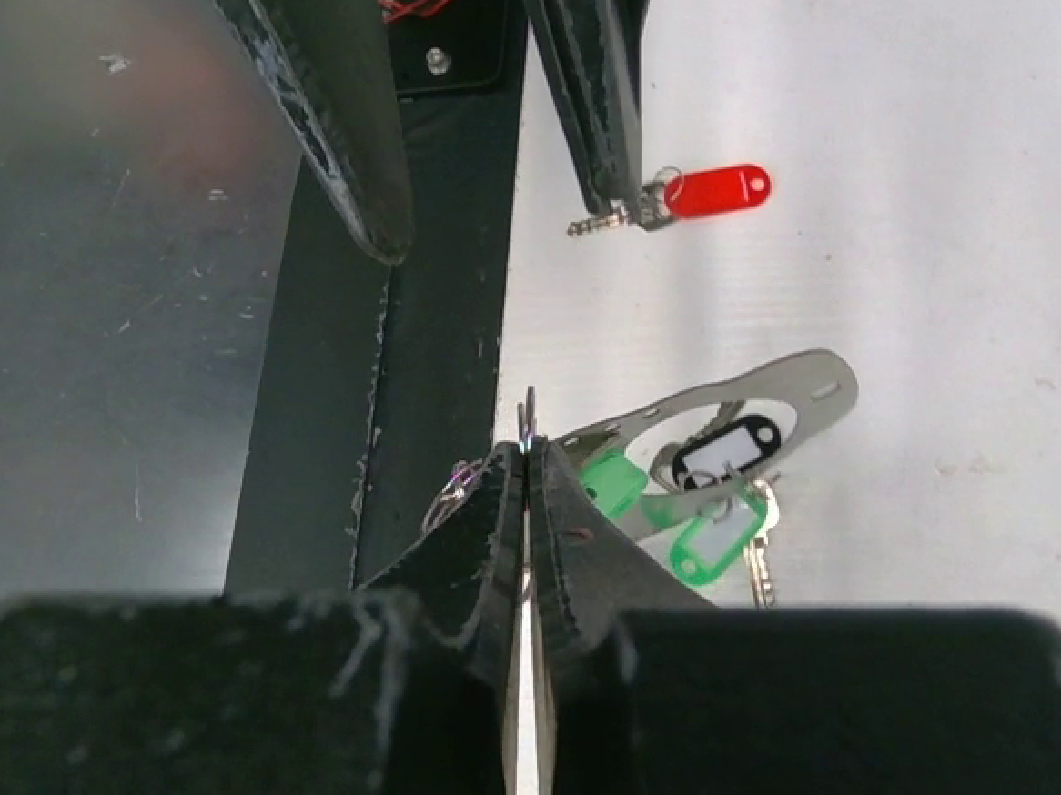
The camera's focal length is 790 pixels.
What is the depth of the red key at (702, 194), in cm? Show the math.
Real span ≈ 4.9 cm
Opposite edges: (665, 201), (770, 182)
Span in the image = √((770 - 665)² + (201 - 182)²) = 107 px
Depth = focal length × real span / span in the image = 790 × 4.9 / 107 = 36.2 cm
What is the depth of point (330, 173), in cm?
12.1
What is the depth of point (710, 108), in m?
0.380
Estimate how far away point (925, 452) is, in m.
0.312
